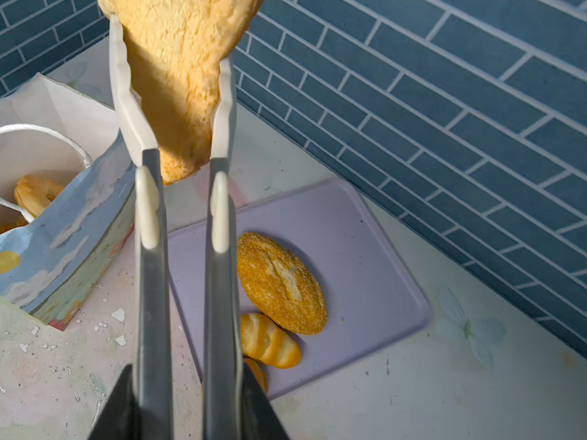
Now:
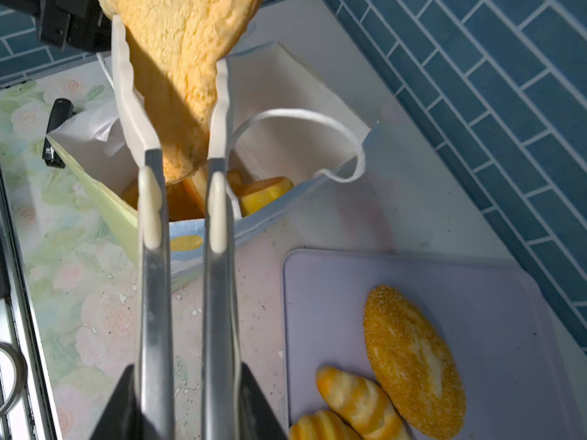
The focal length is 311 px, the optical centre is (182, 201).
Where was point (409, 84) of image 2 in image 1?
hidden
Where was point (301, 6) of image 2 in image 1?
hidden
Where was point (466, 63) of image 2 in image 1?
[241, 44]
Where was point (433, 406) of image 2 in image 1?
[300, 309]
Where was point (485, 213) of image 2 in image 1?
[306, 147]
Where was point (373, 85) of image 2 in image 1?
hidden
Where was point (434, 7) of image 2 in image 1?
hidden
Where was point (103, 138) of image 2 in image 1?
out of view
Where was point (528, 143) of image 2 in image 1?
[299, 86]
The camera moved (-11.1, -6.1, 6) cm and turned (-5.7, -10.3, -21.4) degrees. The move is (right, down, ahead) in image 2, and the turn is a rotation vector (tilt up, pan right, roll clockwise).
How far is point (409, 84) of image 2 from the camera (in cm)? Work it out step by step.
Match in image 1: hidden, so can't triangulate
Depth by eye ≈ 56.5 cm
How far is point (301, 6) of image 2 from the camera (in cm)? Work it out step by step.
Match in image 1: hidden, so can't triangulate
Depth by eye ≈ 67.8 cm
